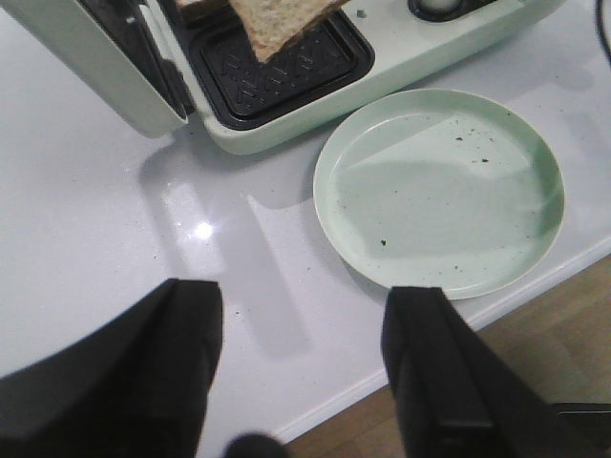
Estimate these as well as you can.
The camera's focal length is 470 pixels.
Input: Depth reading at point (138,238)? Use millimetres.
Output: 402
Input: Is it more than 100 millimetres from the camera to point (107,357)? Yes or no?
Output: No
Input: Find the distance between point (138,238) and point (590,216). Use millimetres.
Output: 361
Input: What distance separates point (430,247) from the camera? Use millimetres.
Output: 362
Input: What distance is point (305,186) from the camera at? Use millimetres.
Output: 406
